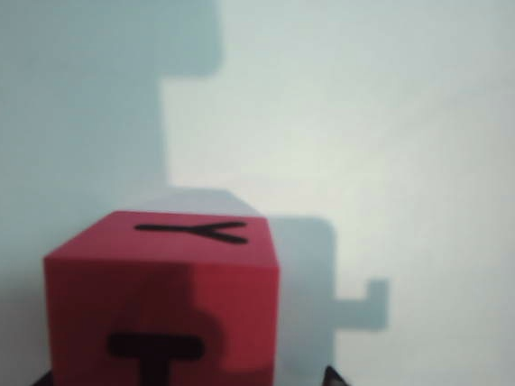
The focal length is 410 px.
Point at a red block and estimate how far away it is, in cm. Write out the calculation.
Pixel: (160, 299)
Opposite edges: (49, 321), (275, 321)
Size in pixels = 275 - 49 = 226 px
Real size ≈ 4.6 cm
Depth = focal length * real size / size in pixels = 410 * 4.6 / 226 = 8.3 cm
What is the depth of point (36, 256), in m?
0.140
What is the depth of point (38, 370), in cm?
14.9
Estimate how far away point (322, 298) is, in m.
0.140
